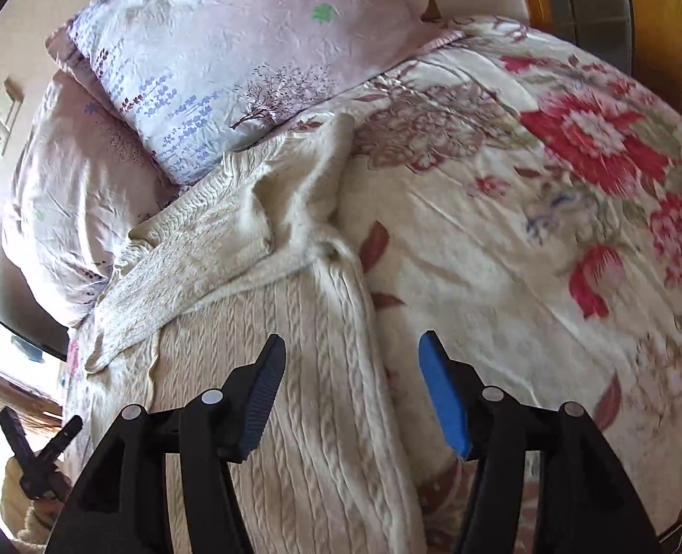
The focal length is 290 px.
the point at (x=236, y=427) depth ... 6.9cm
real distance the point at (x=106, y=266) to the point at (x=559, y=298) ... 62.3cm
depth reading for the point at (x=145, y=419) ... 6.2cm
the point at (x=358, y=144) or the point at (x=106, y=266) farther away ... The point at (x=106, y=266)
the point at (x=559, y=298) compared to the point at (x=525, y=418), nearer ... The point at (x=525, y=418)
the point at (x=358, y=144) to the point at (x=221, y=282) dist ... 17.7cm
the point at (x=221, y=282) depth ... 24.1cm
